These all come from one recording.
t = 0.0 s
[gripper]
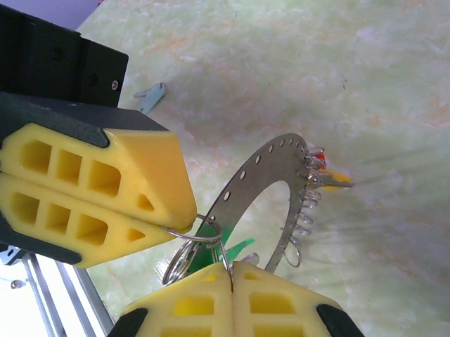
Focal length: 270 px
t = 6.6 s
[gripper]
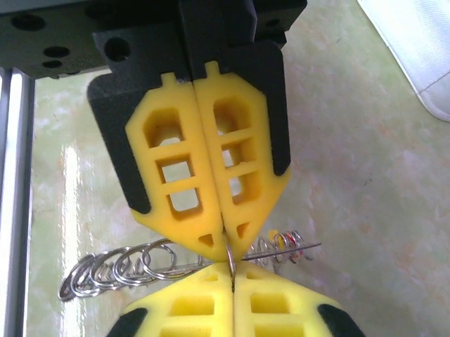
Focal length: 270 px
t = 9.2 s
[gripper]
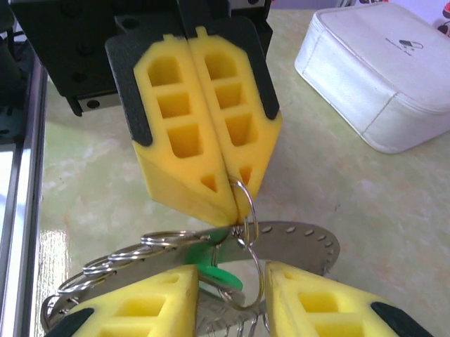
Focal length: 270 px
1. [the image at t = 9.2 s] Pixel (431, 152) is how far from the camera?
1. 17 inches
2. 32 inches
1.
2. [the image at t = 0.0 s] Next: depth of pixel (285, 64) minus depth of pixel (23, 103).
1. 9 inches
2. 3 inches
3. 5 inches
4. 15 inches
1.
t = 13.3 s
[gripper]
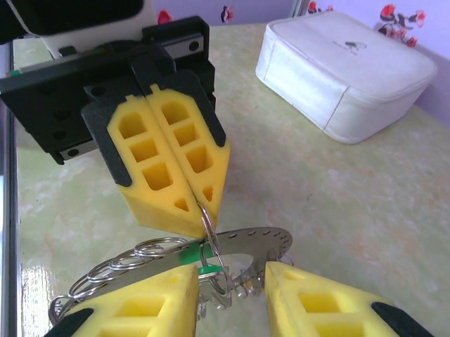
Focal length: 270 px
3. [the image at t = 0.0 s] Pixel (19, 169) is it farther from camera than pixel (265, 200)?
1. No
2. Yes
1.
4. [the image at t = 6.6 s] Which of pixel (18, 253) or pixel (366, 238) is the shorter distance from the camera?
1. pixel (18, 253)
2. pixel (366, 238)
1.
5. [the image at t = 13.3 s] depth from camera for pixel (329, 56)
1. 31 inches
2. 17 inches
2.
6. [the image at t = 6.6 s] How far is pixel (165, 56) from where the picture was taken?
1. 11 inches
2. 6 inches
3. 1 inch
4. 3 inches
4.
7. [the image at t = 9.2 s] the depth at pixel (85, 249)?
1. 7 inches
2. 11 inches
2.
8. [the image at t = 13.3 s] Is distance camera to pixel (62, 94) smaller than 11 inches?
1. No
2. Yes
2.
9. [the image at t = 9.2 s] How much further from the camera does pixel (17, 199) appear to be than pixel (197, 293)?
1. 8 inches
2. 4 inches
1.
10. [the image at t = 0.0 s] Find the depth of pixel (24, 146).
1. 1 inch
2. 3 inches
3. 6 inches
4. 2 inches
2.
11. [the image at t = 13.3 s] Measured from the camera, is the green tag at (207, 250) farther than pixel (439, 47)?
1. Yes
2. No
2.
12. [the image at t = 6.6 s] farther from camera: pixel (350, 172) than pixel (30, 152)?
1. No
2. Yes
2.
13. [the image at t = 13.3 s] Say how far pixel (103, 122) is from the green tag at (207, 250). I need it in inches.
3 inches
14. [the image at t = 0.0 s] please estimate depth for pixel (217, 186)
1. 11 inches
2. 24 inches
1.
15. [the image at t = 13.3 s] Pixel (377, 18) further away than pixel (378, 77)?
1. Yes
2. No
1.
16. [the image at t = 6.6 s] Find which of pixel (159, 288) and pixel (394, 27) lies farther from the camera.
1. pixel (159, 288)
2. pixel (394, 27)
2.
